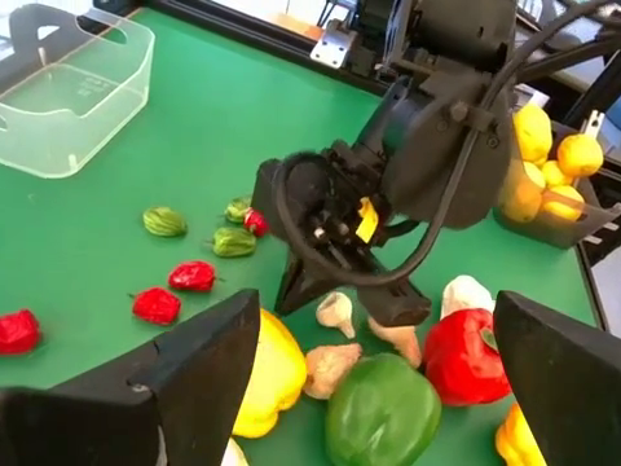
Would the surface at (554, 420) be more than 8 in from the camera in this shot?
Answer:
Nope.
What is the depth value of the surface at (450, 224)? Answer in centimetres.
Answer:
22.6 cm.
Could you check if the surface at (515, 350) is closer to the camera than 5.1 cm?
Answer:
Nope.
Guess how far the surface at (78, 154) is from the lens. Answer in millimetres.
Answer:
417 mm.
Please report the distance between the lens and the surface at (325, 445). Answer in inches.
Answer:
12.4 in.
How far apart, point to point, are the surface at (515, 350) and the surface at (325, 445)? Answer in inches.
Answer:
10.2 in.
